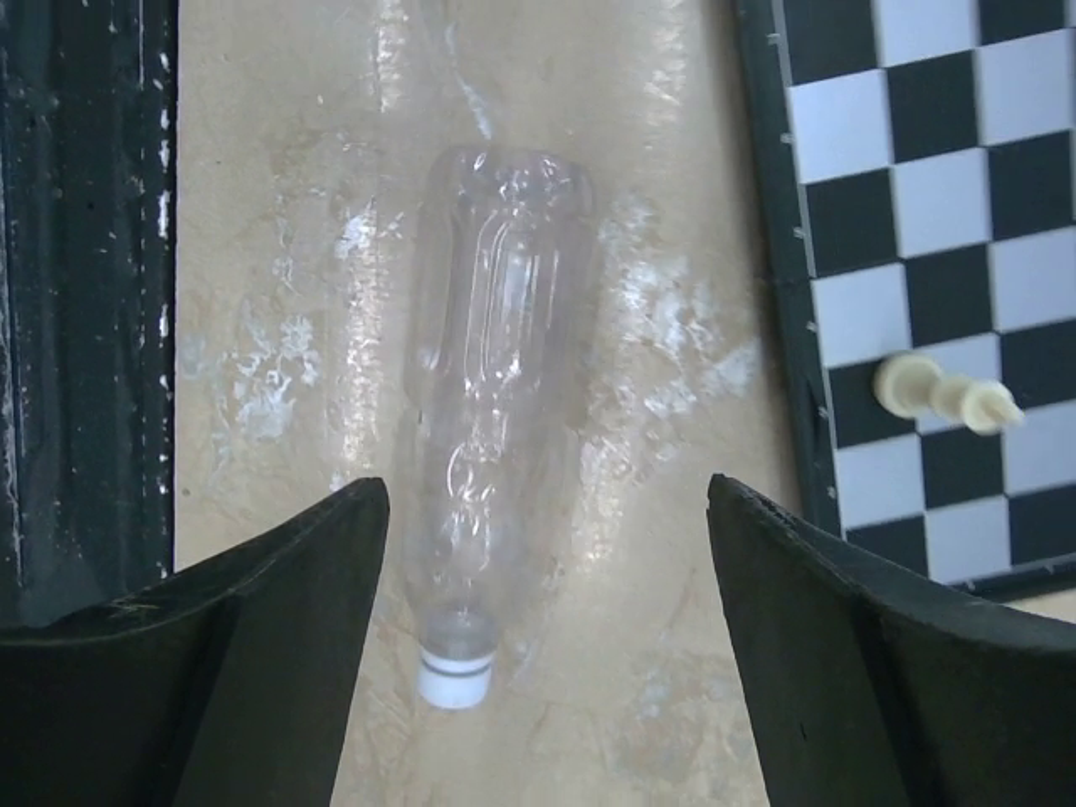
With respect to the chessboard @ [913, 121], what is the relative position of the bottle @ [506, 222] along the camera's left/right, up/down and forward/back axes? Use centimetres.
left by 15.5, down by 3.2, forward by 2.4
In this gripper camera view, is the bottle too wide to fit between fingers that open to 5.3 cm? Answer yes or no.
Yes.
